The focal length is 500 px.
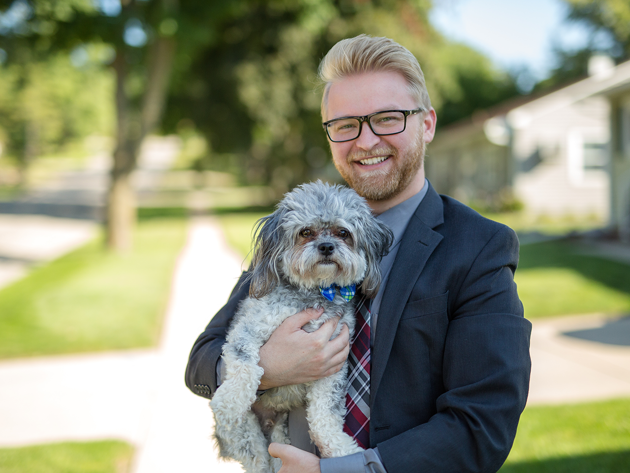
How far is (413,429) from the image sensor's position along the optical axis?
5.49ft

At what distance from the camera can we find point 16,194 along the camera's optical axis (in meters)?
46.8

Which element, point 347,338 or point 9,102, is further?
point 9,102

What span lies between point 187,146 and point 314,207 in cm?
4457

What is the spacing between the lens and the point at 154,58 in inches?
513

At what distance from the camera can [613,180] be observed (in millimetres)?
15689

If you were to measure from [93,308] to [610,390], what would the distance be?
7.50 meters

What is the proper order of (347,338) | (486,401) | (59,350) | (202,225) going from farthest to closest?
(202,225), (59,350), (347,338), (486,401)

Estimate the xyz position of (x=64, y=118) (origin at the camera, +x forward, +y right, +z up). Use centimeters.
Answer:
(7277, -3700, 1739)

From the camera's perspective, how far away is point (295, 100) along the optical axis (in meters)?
22.0

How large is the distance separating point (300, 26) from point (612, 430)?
1815 cm

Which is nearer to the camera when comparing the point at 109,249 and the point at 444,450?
the point at 444,450

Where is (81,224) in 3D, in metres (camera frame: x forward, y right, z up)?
(24.10, -11.38, 0.59)

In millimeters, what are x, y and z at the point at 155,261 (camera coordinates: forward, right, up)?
(12515, -4039, -640)

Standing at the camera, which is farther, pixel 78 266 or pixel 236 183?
pixel 236 183

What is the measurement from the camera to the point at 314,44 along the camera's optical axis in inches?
842

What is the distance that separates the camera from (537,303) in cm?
817

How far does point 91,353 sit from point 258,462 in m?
5.54

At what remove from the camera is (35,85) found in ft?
52.6

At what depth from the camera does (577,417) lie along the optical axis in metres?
4.66

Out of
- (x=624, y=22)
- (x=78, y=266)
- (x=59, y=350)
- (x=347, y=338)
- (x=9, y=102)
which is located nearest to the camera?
(x=347, y=338)

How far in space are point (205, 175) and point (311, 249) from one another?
53835 millimetres

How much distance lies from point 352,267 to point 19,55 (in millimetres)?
12850
